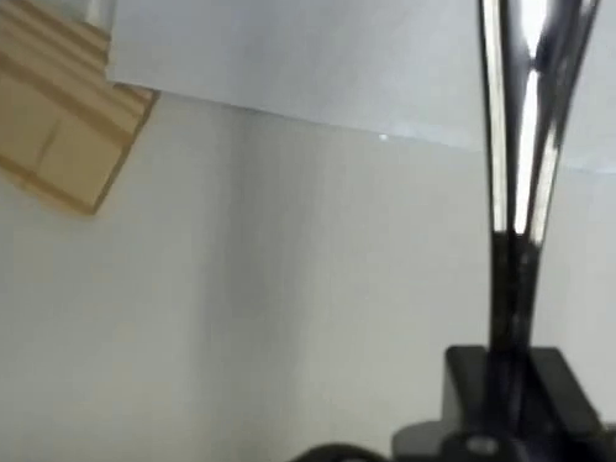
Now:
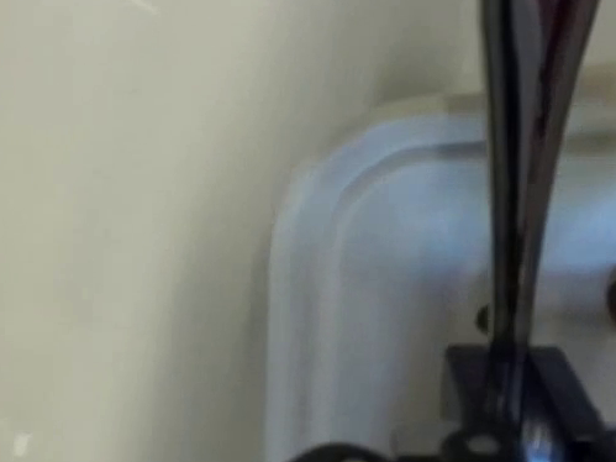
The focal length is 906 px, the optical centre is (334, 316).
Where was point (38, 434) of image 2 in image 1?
out of view
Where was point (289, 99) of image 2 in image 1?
out of view
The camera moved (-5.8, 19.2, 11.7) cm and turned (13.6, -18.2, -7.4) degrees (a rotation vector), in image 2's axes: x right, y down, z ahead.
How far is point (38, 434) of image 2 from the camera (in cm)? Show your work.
In image 1: out of view, so can't triangulate
Estimated depth ≈ 28.6 cm
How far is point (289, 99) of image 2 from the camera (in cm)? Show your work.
In image 1: out of view, so can't triangulate
Estimated depth ≈ 26.3 cm
